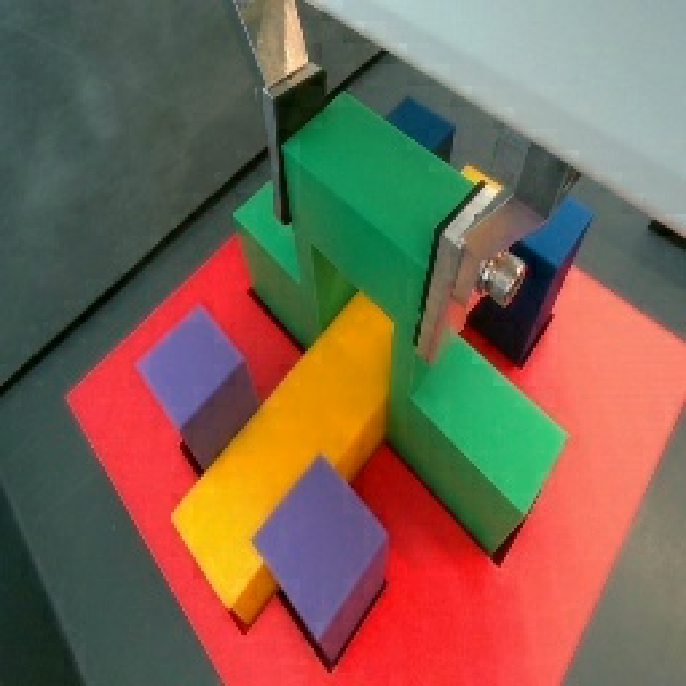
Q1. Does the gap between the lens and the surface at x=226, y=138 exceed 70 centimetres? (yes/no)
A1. No

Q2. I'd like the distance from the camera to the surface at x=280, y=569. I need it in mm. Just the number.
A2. 122

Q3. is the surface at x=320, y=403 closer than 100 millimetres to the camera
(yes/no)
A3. No

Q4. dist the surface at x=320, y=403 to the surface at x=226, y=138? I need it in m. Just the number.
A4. 0.246

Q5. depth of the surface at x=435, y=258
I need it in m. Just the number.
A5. 0.114

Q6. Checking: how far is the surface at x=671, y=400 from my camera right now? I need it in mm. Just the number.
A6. 194

